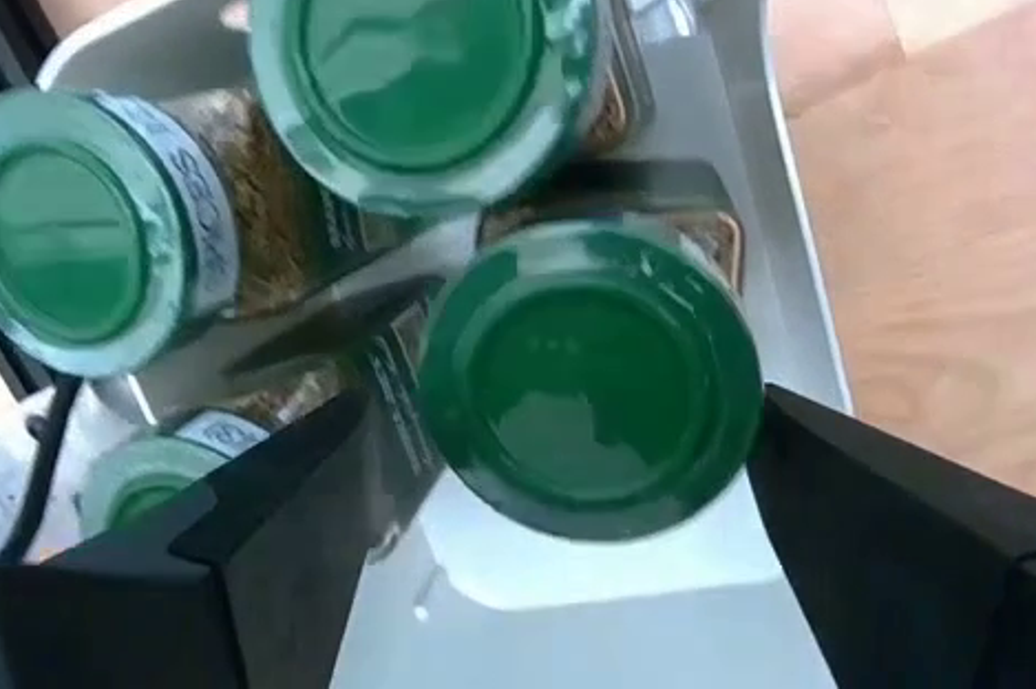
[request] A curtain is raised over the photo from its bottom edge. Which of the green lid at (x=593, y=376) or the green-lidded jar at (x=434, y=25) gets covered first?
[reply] the green lid
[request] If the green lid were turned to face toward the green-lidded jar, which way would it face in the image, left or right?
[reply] left
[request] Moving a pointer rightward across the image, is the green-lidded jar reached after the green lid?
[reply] no
